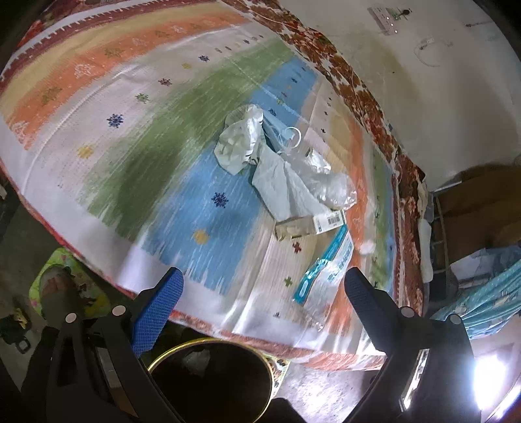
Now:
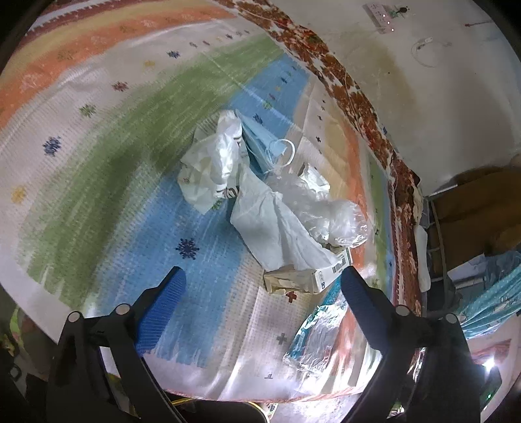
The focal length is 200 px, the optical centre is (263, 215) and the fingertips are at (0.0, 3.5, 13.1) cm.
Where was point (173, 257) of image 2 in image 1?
[209, 204]
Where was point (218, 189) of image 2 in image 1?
[247, 154]
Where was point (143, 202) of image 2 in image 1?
[191, 164]
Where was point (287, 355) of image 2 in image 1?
[292, 298]
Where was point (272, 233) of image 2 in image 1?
[282, 190]
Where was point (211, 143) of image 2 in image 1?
[244, 123]
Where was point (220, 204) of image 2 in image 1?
[245, 171]
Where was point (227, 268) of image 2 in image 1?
[248, 216]
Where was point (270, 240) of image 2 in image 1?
[280, 196]
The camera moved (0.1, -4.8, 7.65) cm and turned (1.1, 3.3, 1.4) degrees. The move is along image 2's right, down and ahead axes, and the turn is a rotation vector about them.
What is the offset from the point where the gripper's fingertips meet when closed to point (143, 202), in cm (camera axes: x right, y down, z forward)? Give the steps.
In image 1: (191, 164)
Lens distortion: too large to triangulate
Depth by eye ≈ 16.4 cm
Right of the camera ≈ -11.3 cm
Down from the camera ≈ -1.2 cm
From the fingertips = (right, down, depth) − fingertips = (-11.3, -1.2, 16.4) − (0.0, 3.5, 13.1) = (-11.3, -4.7, 3.3) cm
Would the fingertips close on that exact spot? no
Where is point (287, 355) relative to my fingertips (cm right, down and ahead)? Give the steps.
In image 1: (292, 298)
Lens distortion: too large to triangulate
Depth by eye ≈ 20.9 cm
Right of the camera ≈ 3.1 cm
Down from the camera ≈ 18.0 cm
From the fingertips = (right, down, depth) − fingertips = (3.1, 18.0, 20.9) − (0.0, 3.5, 13.1) = (3.1, 14.5, 7.8) cm
Would the fingertips close on that exact spot? no
